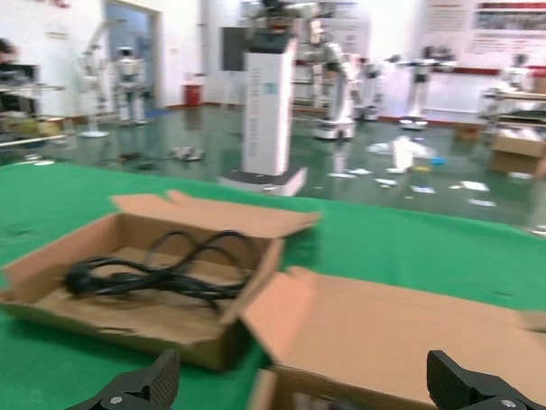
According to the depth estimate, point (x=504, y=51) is 5.7 meters from the camera.
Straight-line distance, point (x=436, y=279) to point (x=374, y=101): 6.5 meters.
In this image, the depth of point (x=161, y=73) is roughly 6.4 meters.
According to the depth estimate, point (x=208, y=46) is 7.0 meters from the camera.
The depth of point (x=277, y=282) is 0.4 meters.
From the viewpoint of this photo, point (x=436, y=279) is 0.5 meters away.
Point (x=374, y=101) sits 6.4 meters from the camera.
